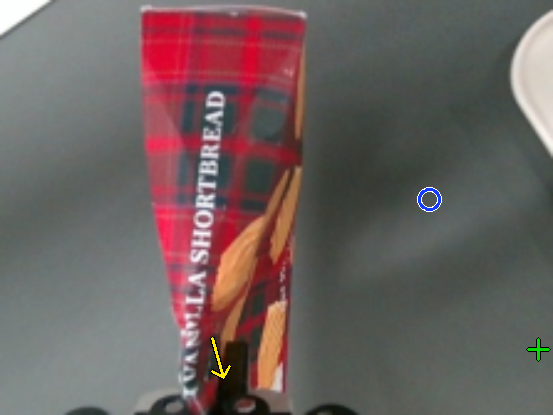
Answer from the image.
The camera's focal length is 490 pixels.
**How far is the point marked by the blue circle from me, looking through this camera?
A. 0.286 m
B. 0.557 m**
A. 0.286 m

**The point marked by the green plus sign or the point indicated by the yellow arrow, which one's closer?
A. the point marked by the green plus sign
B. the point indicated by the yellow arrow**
B. the point indicated by the yellow arrow

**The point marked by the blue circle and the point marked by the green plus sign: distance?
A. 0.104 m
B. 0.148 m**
A. 0.104 m

